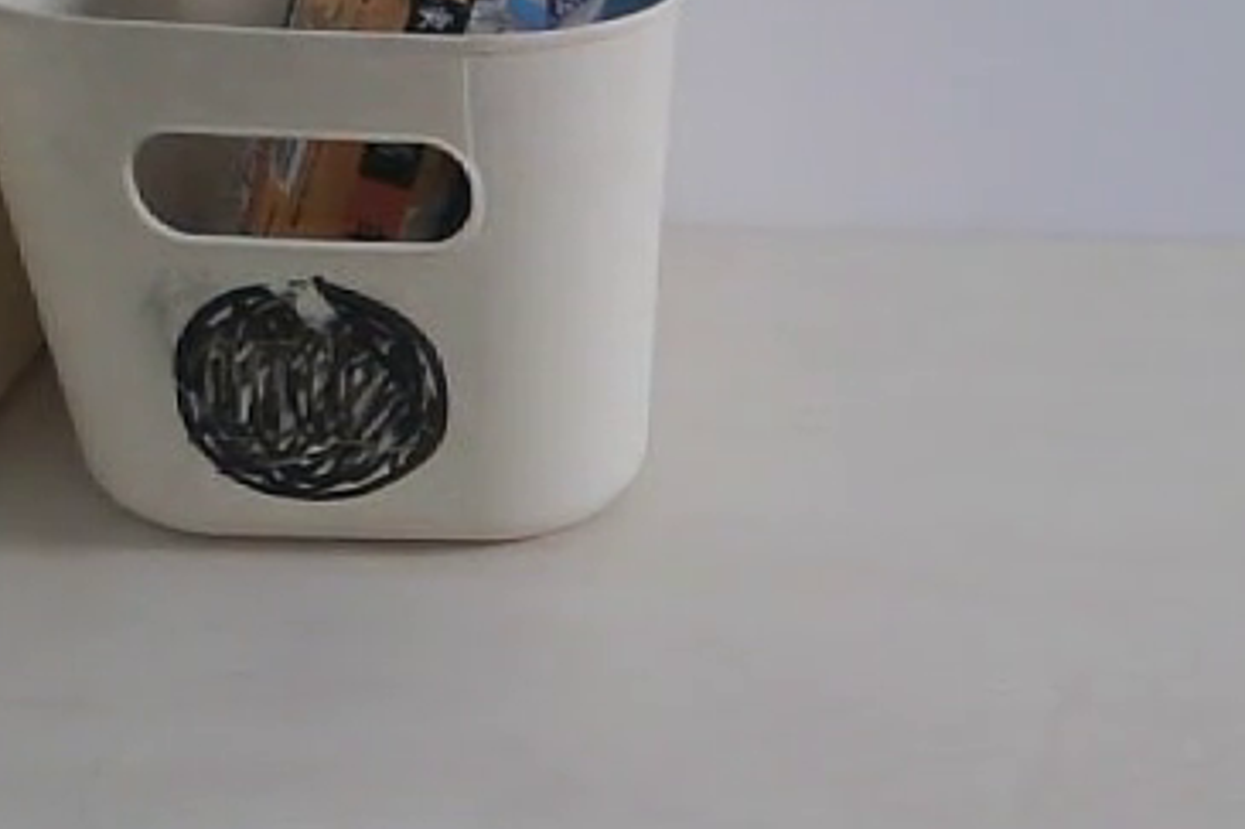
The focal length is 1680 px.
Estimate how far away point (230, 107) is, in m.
0.384
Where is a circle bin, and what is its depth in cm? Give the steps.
Position in the image: (584, 318)
Edges: (15, 226), (660, 226)
Size in pixels = 660 − 15 = 645 px
Actual size ≈ 15.7 cm
Distance from the camera = focal length × actual size / size in pixels = 1680 × 15.7 / 645 = 40.9 cm
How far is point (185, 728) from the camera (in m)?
0.407
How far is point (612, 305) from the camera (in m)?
0.449
